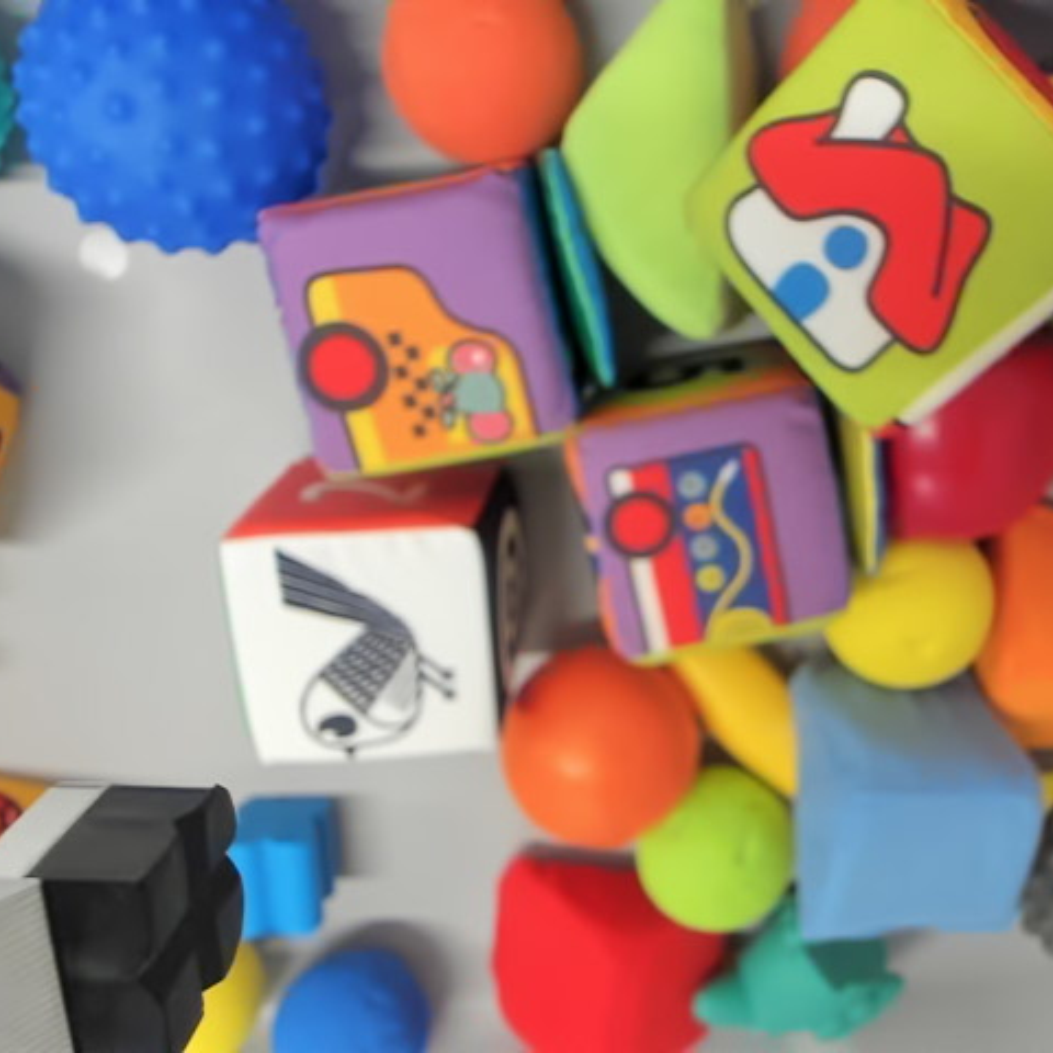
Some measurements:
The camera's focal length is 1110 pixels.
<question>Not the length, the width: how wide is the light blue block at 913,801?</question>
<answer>~8.3 cm</answer>
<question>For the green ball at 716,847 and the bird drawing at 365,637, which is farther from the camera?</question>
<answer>the green ball</answer>
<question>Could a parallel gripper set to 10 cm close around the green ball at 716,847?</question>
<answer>yes</answer>
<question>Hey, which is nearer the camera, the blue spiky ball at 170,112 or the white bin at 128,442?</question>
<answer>the blue spiky ball</answer>
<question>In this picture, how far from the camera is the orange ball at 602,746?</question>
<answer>~37.6 cm</answer>
